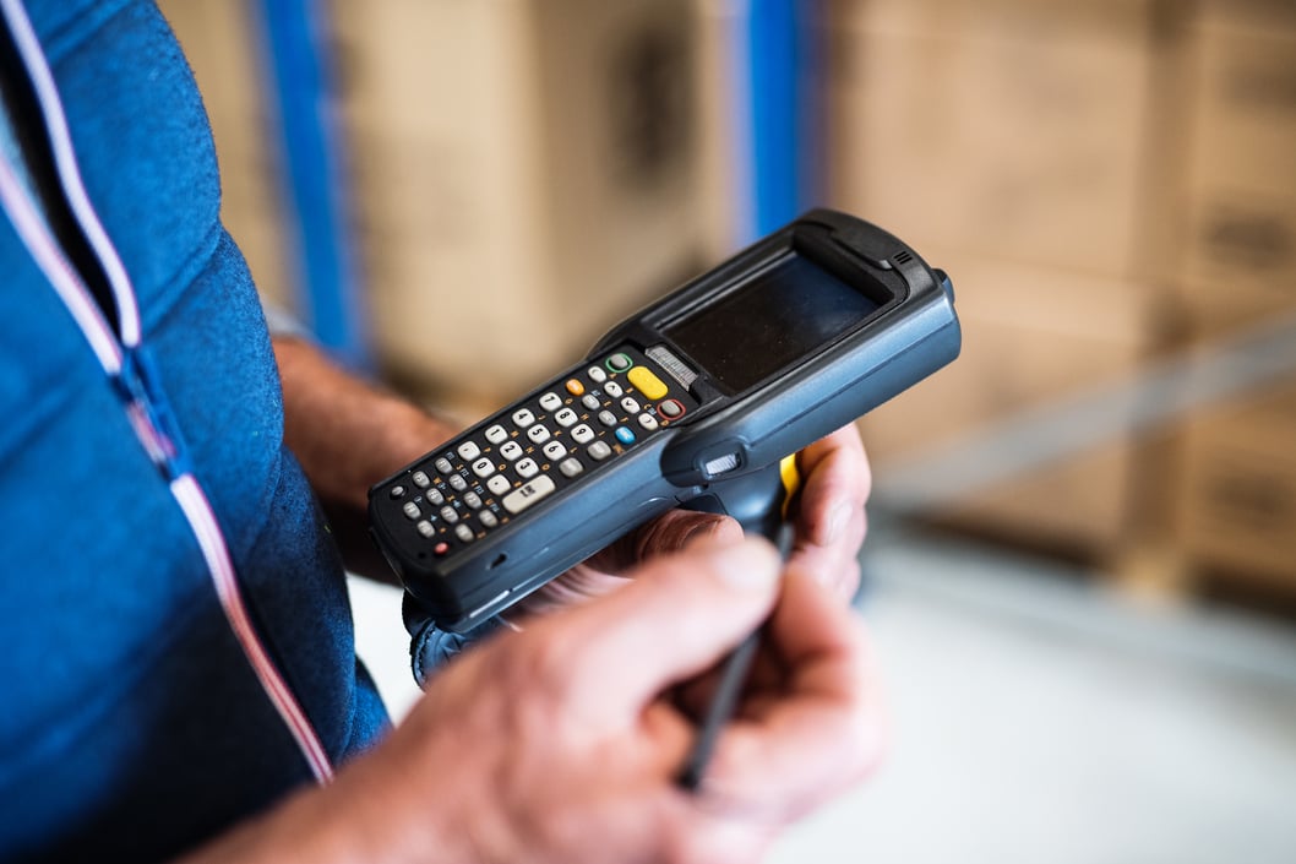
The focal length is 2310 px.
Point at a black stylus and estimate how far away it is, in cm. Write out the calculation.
Pixel: (727, 691)
Endpoints: (687, 788), (790, 528)
Span in pixels = sqrt((790 - 687)^2 + (788 - 528)^2) = 280 px
Actual span ≈ 7.4 cm
Depth = focal length * actual span / span in pixels = 2310 * 7.4 / 280 = 61.0 cm
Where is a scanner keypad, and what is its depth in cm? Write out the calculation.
Pixel: (537, 449)
Endpoints: (404, 522), (669, 376)
Span in pixels = sqrt((669 - 404)^2 + (522 - 376)^2) = 303 px
Actual span ≈ 10.3 cm
Depth = focal length * actual span / span in pixels = 2310 * 10.3 / 303 = 78.5 cm
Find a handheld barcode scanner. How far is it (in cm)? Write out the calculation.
Pixel: (670, 413)
Endpoints: (396, 569), (930, 267)
Span in pixels = sqrt((930 - 396)^2 + (569 - 267)^2) = 613 px
Actual span ≈ 20.7 cm
Depth = focal length * actual span / span in pixels = 2310 * 20.7 / 613 = 78.0 cm
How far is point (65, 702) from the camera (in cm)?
64.3
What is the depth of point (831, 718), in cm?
60.5
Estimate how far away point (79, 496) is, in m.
0.64
